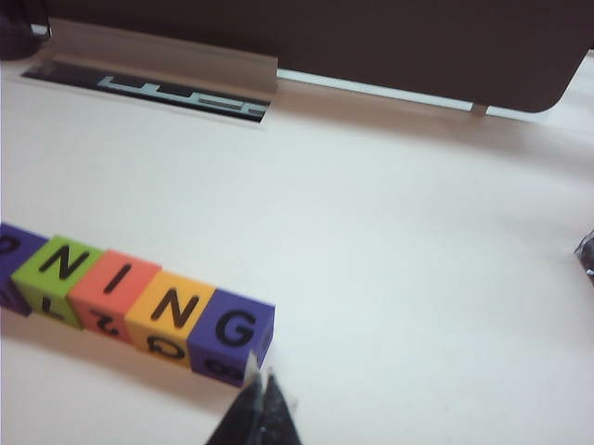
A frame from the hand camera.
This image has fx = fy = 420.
### which way to nudge the arm for the yellow block seen at 161,319, left or right
Reply in plain English.
The answer is left.

### 550 mm forward along the gripper axis — would that still leave it short of the blue block seen at 19,245? Return a boolean.
false

### Give me the side offset to the blue block seen at 19,245, measured from the fingertips. No need to be exact. Reply in plain English.
229 mm left, more or less.

### Along the tool's pointing axis, how far past the tip is the yellow block seen at 161,319? No need to be exact. Reply in plain English.
164 mm.

